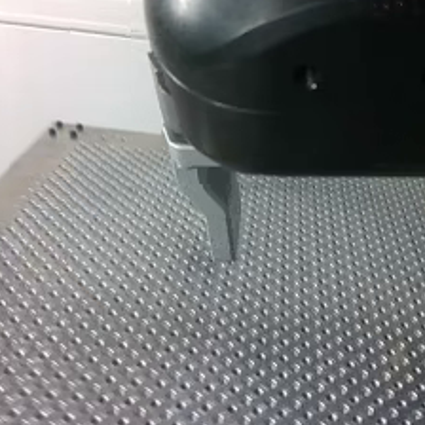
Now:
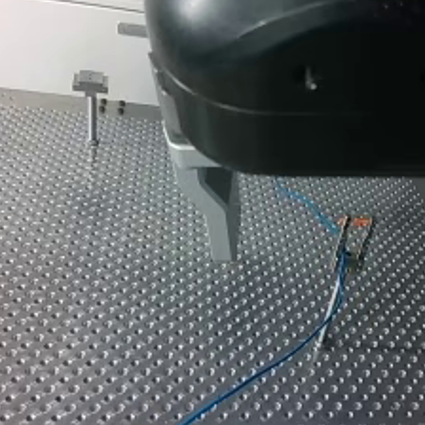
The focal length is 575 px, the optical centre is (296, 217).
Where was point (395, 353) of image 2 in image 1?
out of view
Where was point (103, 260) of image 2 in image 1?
[213, 329]
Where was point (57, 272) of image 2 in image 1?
[160, 343]
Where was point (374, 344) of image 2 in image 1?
out of view
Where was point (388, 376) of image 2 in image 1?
out of view
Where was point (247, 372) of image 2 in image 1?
out of view
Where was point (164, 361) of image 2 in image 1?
out of view
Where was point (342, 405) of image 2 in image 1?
out of view
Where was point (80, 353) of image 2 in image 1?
out of view
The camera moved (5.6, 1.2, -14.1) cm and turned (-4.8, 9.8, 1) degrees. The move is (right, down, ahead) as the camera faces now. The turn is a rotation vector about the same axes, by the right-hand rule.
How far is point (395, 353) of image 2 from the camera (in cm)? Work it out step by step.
In image 1: out of view, so can't triangulate
Estimated depth ≈ 62.7 cm
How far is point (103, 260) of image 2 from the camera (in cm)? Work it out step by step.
In image 1: (213, 329)
Lens distortion: small
Corrected for the turn = (213, 329) rotated by (4.8, -9.8, -1) degrees = (112, 285)
Parallax in y = 285 - 260 = 25 px
Pixels from centre = 285 - 217 = 68 px
Depth = (focal length * move down - pixels from centre * move ahead) / parallax = (575 * 1.2 - 68 * (-14.1)) / 25 = (690 - (-958.8)) / 25 = 1648.8 / 25 = 66.0 cm
